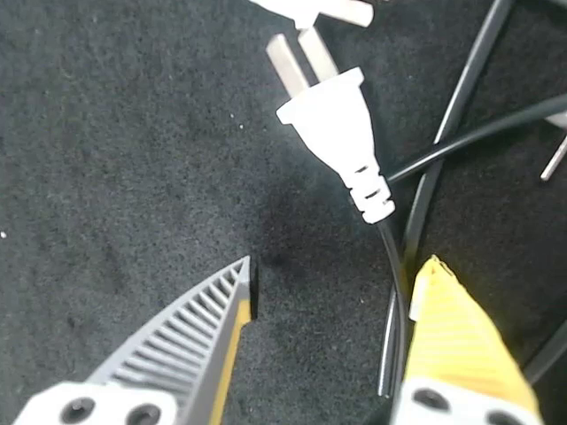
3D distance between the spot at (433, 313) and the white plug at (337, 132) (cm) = 4.9
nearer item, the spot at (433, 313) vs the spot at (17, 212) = spot at (433, 313)
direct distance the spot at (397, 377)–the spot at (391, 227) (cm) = 4.9
